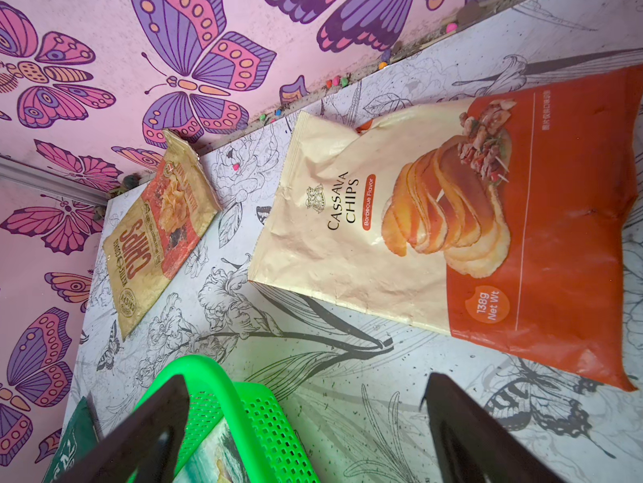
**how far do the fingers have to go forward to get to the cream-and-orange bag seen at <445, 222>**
About 5.6 in.

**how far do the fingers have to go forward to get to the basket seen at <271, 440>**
About 2.8 in.

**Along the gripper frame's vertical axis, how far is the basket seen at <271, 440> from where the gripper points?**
About 6.1 in down.

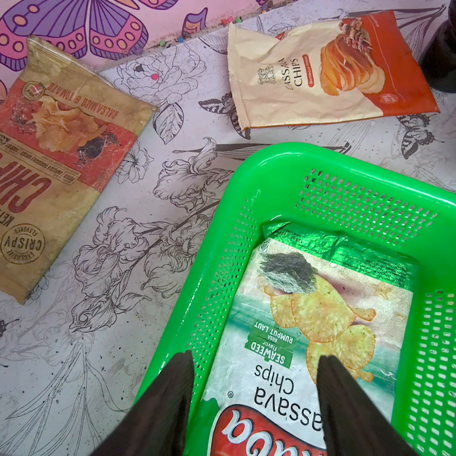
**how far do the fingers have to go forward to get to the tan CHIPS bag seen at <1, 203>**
About 9.1 in.

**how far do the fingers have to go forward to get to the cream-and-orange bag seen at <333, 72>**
About 14.5 in.

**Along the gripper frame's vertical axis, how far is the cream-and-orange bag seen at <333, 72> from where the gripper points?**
About 4.1 in up.

